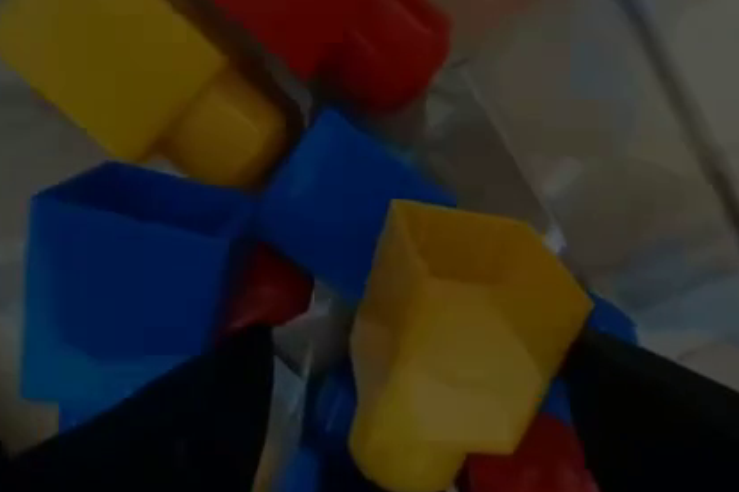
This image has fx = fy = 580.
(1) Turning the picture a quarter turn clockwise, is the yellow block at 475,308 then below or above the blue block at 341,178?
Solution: Below.
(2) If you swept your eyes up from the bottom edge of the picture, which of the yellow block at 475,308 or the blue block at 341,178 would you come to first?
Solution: The yellow block.
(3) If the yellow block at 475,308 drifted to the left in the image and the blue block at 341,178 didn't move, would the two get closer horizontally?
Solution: Yes.
